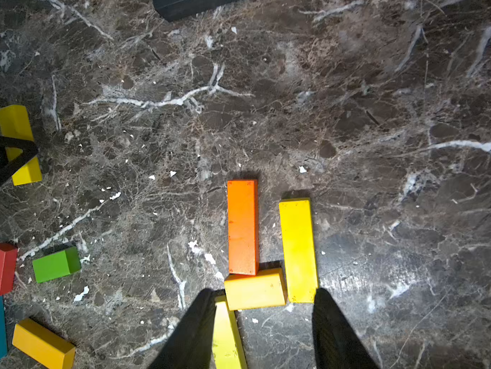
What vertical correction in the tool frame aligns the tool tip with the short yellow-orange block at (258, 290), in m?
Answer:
0.13 m down
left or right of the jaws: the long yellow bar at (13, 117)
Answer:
Left
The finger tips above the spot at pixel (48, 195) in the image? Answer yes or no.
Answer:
No
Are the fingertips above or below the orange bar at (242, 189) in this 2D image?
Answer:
Below
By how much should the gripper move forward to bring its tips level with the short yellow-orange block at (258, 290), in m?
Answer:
About 0.10 m
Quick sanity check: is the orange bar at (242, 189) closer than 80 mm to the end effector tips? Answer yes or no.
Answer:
No
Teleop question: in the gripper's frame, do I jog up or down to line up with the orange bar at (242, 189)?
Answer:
Down
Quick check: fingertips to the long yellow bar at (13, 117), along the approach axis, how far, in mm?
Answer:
About 212 mm
